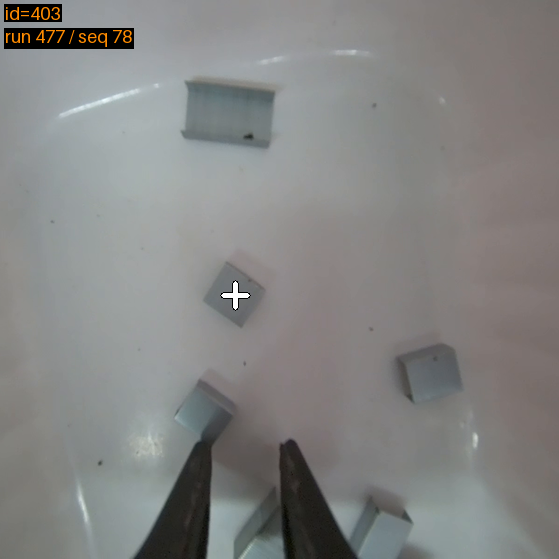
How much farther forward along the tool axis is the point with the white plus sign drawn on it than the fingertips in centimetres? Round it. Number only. 2
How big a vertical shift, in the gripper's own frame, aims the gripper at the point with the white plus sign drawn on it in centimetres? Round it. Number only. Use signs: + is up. +4
